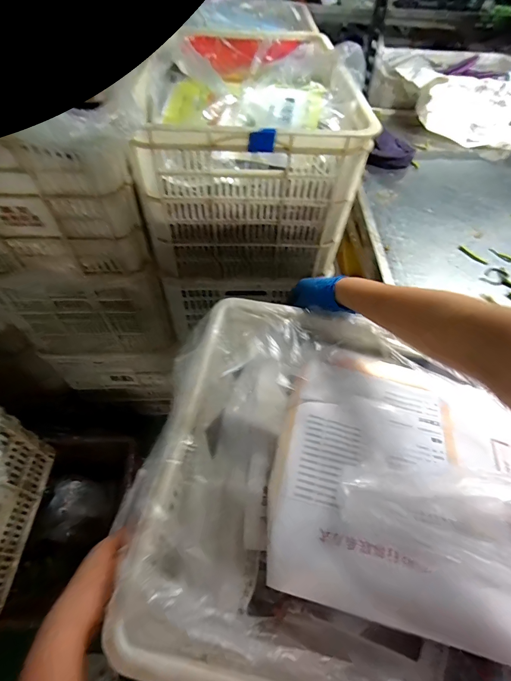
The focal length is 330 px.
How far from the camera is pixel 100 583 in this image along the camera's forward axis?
0.301 meters

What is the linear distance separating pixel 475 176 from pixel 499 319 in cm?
97.5

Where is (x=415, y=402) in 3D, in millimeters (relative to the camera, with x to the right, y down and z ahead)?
(209, 82, 431)

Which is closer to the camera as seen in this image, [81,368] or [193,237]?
[193,237]

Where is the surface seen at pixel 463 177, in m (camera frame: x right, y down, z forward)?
(0.624, -0.487, 0.985)

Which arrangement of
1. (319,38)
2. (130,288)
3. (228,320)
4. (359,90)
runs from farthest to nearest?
1. (319,38)
2. (130,288)
3. (359,90)
4. (228,320)

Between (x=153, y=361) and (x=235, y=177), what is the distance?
25.72 inches

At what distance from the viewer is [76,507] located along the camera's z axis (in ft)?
3.248

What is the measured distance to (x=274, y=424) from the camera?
0.396 metres

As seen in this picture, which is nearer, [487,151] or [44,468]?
[44,468]

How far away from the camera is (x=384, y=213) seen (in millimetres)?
830

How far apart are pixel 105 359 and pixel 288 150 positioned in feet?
2.669

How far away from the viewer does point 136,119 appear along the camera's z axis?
1.588ft

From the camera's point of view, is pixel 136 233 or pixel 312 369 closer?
pixel 312 369

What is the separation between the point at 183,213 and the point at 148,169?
9.6 centimetres

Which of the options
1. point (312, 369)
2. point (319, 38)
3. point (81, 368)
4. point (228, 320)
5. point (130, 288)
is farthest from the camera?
point (81, 368)

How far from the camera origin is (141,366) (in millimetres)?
1065

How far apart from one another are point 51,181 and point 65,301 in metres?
0.320

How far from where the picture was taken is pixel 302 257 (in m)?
0.724

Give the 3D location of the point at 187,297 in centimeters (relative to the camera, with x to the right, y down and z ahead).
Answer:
(-16.9, -10.6, 81.4)

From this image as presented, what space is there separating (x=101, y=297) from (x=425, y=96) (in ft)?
3.927

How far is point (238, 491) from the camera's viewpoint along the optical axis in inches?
14.57

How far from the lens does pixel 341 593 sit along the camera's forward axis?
0.966ft
